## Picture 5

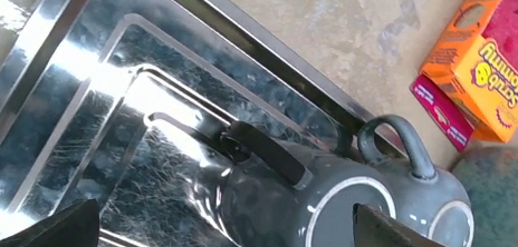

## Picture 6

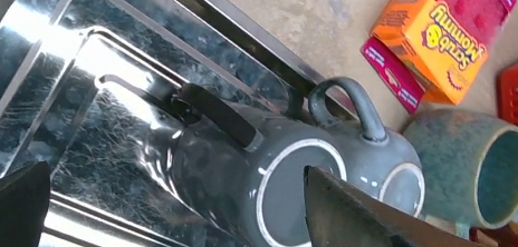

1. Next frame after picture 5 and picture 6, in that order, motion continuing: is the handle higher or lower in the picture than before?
Higher
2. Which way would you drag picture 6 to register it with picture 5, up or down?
Down
